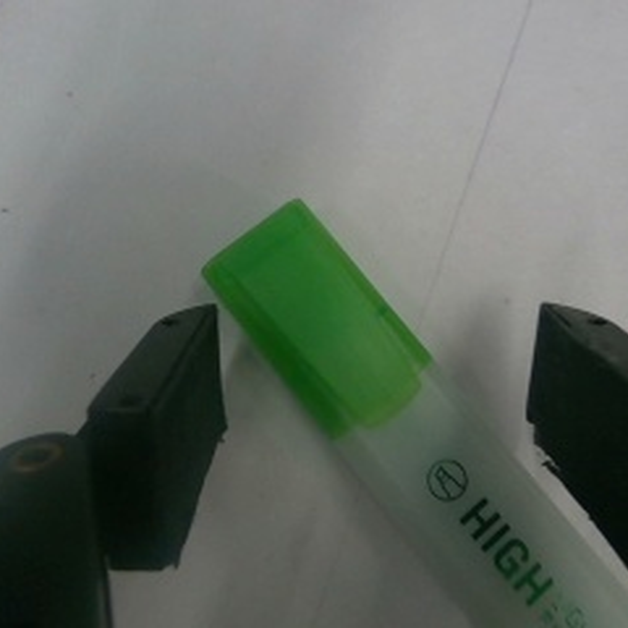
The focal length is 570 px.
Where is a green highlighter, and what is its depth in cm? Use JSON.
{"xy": [508, 556], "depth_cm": 9.7}
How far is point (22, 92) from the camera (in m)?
0.121
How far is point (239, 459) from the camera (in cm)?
11.3
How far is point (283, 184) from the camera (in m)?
0.122
